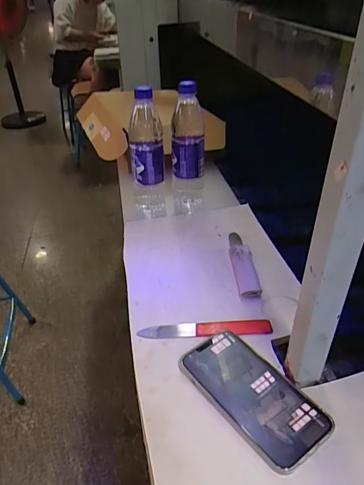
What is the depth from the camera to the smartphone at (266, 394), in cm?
41.9
